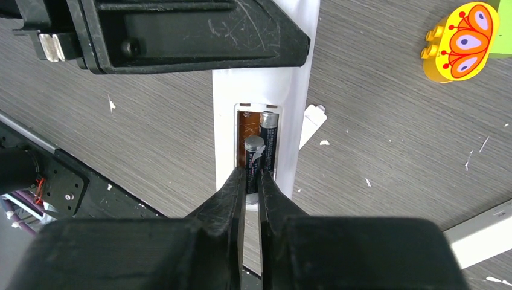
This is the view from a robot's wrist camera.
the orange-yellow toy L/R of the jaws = right
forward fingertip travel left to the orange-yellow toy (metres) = 0.122
